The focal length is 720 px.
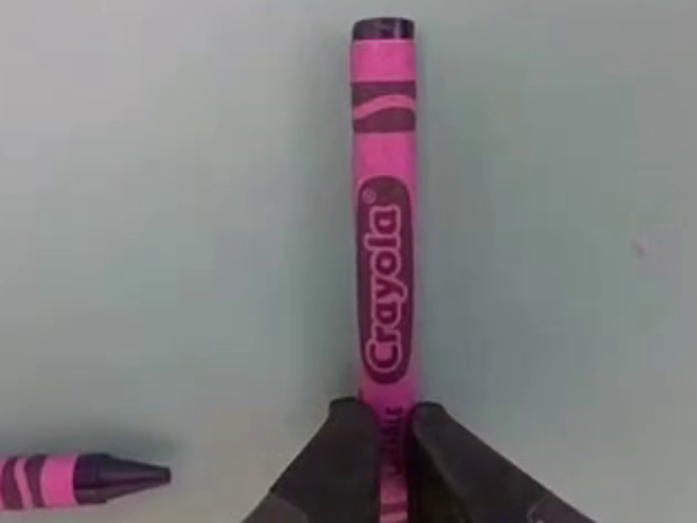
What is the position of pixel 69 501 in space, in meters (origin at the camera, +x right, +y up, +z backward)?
(-0.039, -0.034, -0.097)

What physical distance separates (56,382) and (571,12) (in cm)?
8.4

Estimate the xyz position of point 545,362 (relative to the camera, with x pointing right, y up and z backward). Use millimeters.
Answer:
(28, -14, -101)

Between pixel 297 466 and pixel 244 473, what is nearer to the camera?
pixel 297 466

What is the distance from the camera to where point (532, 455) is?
0.341 ft

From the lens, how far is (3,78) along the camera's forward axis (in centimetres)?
9.1

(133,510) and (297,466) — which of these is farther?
(133,510)

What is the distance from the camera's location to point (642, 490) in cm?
10.6

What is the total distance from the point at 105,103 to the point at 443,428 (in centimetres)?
6.1

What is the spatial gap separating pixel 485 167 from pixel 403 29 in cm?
2.0

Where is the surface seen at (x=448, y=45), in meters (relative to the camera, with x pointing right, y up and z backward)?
(0.012, 0.027, -0.093)

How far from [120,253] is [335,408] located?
0.037 meters

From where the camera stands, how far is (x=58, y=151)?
9.3 cm

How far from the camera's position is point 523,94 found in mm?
94

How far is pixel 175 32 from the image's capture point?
91 mm

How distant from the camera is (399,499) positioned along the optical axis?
9.7 cm

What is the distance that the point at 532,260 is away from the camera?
98 millimetres

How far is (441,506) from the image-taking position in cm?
7.7
